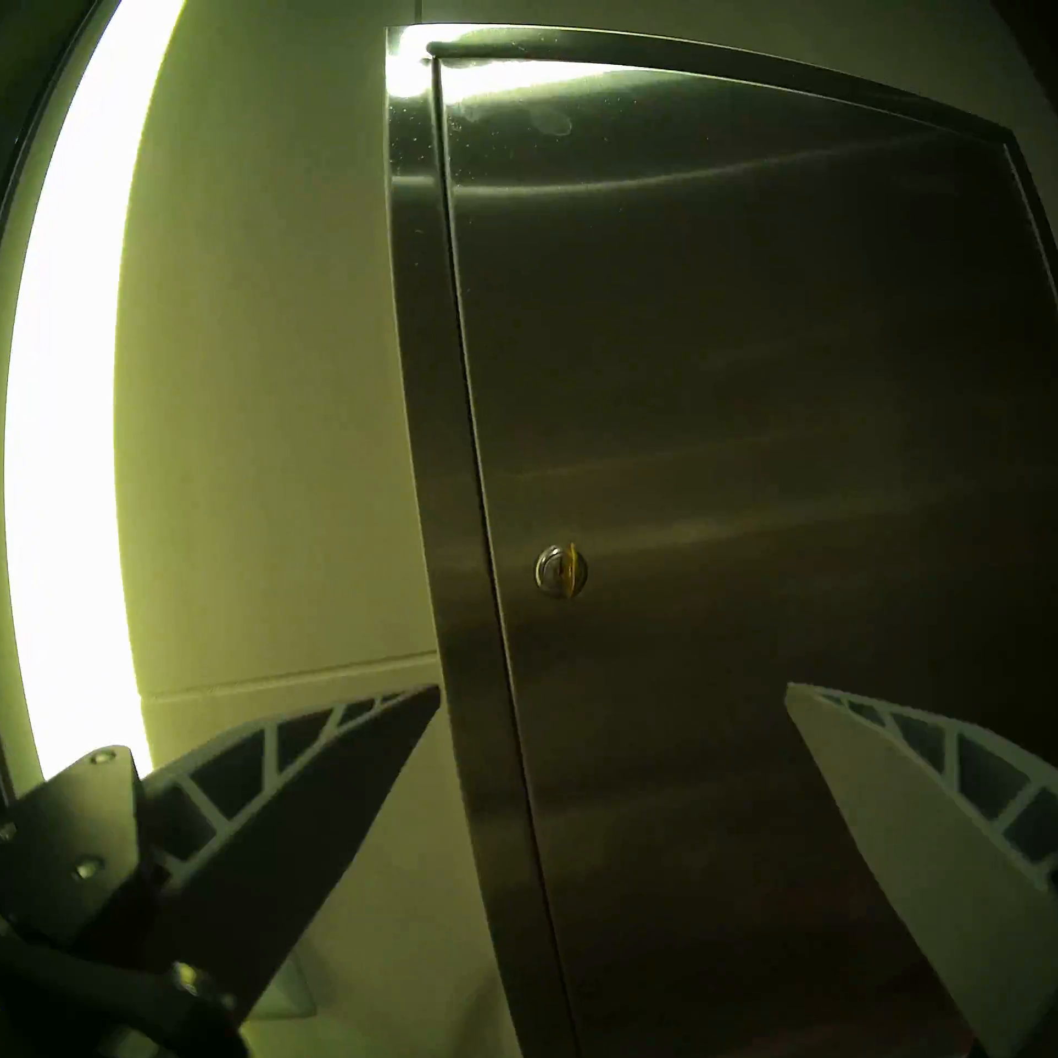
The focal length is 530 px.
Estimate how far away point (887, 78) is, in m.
0.289
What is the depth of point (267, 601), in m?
0.197
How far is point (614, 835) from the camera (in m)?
0.221
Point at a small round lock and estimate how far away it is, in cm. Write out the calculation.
Pixel: (560, 573)
Opposite edges: (561, 545), (561, 599)
Span in pixels = 599 − 545 = 54 px
Physical span ≈ 2.2 cm
Depth = focal length × physical span ÷ span in pixels = 530 × 2.2 ÷ 54 = 21.6 cm
